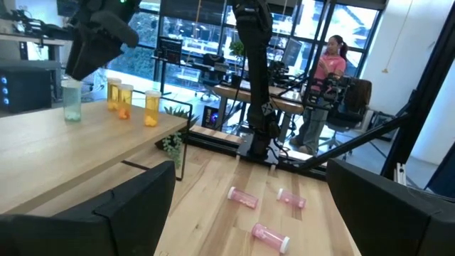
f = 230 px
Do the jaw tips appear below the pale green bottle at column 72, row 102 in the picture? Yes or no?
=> Yes
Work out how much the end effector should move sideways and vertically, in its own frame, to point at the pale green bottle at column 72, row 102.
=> 25.6 centimeters left, 2.4 centimeters down
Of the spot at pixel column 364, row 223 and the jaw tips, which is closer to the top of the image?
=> The jaw tips
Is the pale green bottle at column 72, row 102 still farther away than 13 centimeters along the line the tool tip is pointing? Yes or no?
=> Yes
